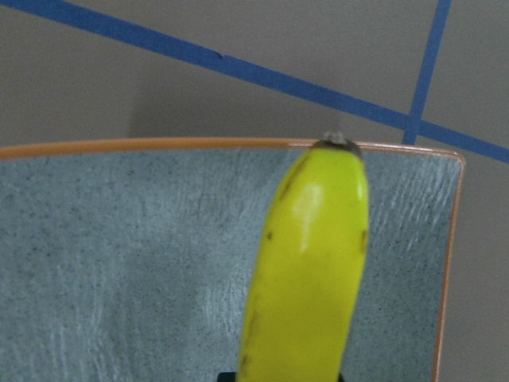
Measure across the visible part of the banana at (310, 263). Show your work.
Real span ≈ 3.7 cm
Edges: (258, 251), (361, 275)
Apparent span = √((361 - 258)² + (275 - 251)²) = 106 px
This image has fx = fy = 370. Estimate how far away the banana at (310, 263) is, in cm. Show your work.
Distance = focal length · real span / apparent span = 370 · 3.7 / 106 = 12.9 cm
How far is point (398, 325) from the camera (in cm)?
19.7
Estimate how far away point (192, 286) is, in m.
0.17
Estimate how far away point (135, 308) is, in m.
0.16
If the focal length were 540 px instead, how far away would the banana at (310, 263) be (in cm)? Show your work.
Distance = focal length · real span / apparent span = 540 · 3.7 / 106 = 18.8 cm
